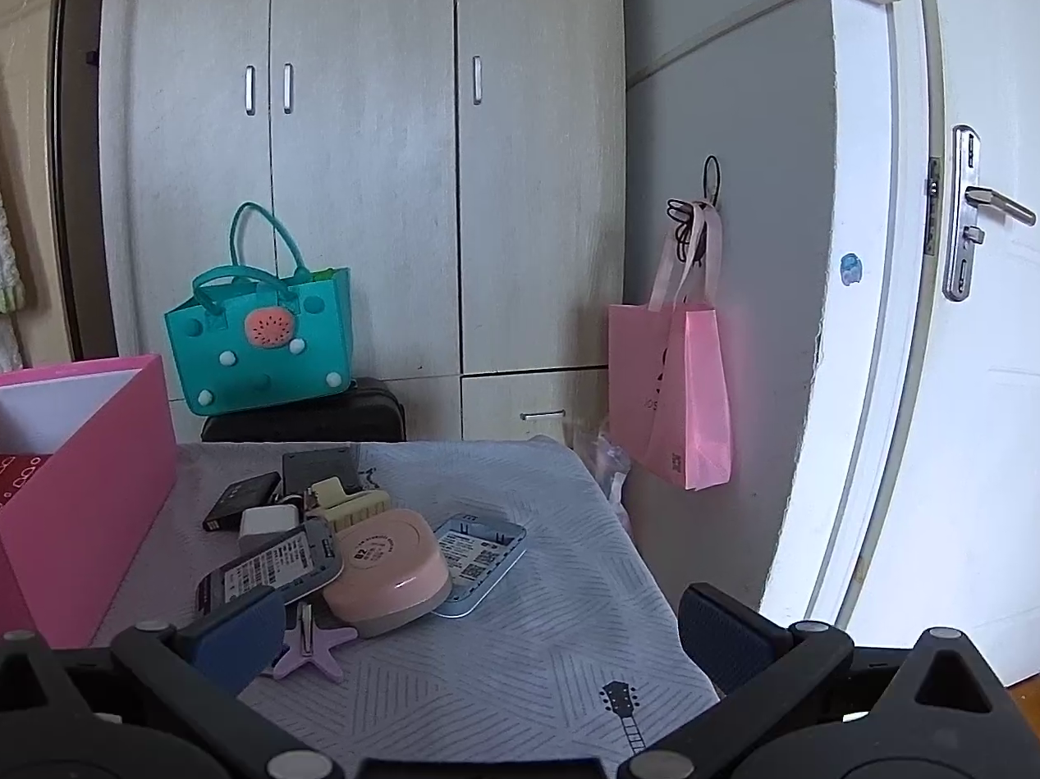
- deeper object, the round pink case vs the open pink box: round pink case
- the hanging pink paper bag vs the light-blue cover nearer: light-blue cover
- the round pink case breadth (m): 0.071
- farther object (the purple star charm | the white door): white door
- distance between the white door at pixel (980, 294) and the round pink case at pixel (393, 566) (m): 0.856
